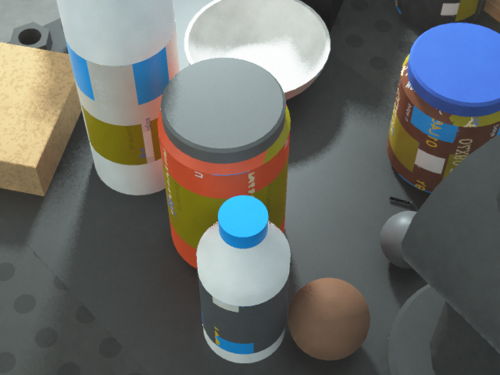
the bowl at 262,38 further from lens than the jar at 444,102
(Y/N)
Y.
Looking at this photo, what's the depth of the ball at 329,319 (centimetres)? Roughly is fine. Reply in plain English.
Close to 61 cm.
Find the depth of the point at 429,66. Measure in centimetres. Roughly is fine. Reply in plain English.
About 66 cm from the camera.
